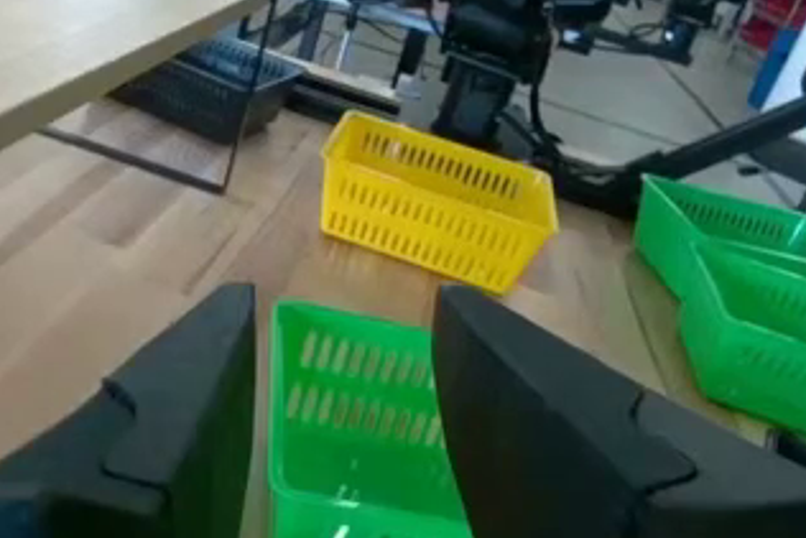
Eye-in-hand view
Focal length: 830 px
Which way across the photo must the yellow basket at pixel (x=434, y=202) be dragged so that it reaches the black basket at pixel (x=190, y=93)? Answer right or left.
left
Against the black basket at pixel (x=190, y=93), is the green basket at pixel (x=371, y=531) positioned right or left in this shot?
right
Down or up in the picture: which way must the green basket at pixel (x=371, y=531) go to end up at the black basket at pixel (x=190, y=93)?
up
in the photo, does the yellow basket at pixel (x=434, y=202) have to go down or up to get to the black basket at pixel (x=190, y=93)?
up
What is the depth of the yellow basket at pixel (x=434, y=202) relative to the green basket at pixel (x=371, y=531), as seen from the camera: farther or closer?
farther
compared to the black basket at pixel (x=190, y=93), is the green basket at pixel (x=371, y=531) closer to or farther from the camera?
closer
